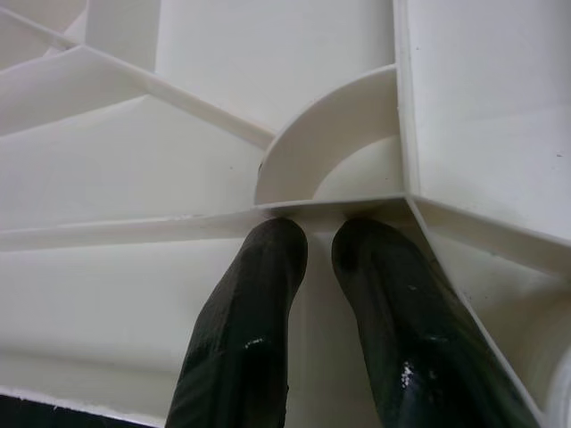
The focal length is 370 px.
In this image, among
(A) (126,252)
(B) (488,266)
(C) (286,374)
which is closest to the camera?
(C) (286,374)

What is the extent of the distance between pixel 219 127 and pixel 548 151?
95 millimetres

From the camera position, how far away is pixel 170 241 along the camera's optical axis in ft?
0.41

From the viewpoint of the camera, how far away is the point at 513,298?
8.5cm

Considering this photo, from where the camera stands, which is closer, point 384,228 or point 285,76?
point 384,228

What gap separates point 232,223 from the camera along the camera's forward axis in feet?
0.36

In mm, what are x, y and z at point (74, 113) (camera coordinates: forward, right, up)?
(154, -92, 42)

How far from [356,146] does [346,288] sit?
42 mm

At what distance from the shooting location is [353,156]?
107 millimetres

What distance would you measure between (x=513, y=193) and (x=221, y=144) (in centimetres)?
8.7

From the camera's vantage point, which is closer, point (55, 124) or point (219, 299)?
point (219, 299)

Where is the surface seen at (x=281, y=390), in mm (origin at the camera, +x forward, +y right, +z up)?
(64, -1, -32)

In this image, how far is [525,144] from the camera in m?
0.09

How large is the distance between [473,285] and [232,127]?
86 millimetres

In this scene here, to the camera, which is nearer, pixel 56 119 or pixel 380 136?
pixel 380 136

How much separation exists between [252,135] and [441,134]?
2.24 inches

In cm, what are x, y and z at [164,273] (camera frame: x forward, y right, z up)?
(12.3, -4.2, -2.1)

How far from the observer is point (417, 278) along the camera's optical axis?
64 mm

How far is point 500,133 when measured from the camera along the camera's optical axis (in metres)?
0.09

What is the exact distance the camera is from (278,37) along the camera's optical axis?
0.402 ft

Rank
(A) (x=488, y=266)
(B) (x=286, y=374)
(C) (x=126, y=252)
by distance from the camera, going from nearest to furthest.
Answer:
(B) (x=286, y=374) → (A) (x=488, y=266) → (C) (x=126, y=252)

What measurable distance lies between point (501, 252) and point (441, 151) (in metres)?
0.03

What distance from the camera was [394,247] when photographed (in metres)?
0.07
